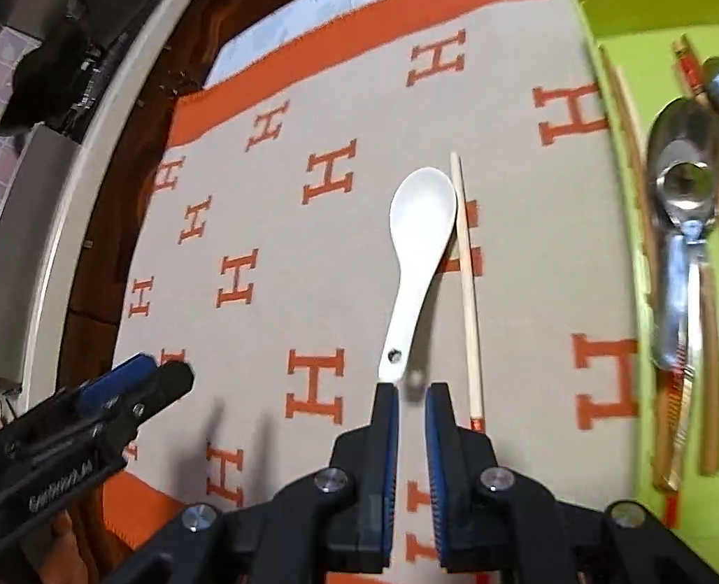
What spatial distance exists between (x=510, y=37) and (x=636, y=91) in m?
0.10

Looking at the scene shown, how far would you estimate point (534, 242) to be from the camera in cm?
19.9

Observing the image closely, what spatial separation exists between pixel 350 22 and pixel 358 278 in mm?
270

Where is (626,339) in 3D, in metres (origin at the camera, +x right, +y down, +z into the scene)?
(0.116, 0.022, 0.160)

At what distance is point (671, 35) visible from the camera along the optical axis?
0.560 ft

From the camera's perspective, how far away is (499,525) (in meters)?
0.07

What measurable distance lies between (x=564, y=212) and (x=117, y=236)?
56.1 centimetres

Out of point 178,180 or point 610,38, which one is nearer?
point 610,38

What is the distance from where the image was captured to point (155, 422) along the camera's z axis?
1.154ft

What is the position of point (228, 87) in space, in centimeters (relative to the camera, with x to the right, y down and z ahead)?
(-16.3, -24.2, 45.5)

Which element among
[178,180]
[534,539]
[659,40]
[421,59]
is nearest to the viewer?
[534,539]

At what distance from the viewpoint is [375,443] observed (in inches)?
3.60

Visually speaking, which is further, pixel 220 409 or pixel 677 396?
pixel 220 409

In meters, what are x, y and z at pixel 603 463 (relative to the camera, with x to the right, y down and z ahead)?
(0.102, 0.075, 0.151)

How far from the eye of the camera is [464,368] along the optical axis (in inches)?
7.97

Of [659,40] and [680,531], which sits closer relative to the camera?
[680,531]

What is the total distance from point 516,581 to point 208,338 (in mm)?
315

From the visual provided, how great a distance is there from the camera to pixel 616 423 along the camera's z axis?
6.02 inches

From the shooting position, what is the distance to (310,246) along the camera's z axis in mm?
289

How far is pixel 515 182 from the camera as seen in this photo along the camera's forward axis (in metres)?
0.21

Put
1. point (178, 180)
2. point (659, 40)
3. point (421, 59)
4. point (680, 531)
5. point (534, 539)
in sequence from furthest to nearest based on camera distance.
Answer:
point (178, 180) > point (421, 59) > point (659, 40) > point (680, 531) > point (534, 539)

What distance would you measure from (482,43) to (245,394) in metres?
0.30

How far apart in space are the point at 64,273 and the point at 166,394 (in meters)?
0.39
